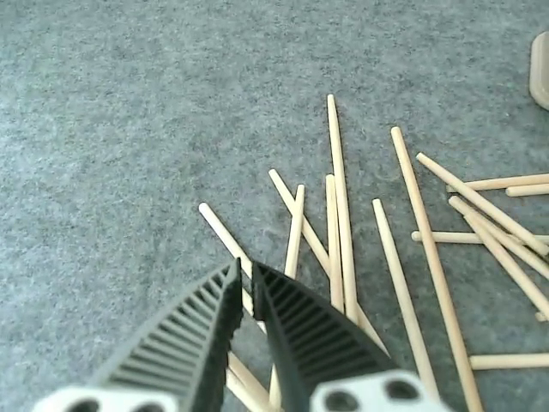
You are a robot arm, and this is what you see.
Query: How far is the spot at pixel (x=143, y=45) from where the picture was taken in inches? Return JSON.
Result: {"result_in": 11.6}
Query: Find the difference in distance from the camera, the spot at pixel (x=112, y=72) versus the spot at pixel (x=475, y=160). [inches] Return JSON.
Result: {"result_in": 2.2}
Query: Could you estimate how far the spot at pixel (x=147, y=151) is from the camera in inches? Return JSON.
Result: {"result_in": 9.7}
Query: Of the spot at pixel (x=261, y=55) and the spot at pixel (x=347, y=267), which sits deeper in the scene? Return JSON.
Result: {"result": "spot at pixel (x=261, y=55)"}
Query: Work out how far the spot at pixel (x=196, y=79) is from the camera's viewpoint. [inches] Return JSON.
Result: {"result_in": 10.7}
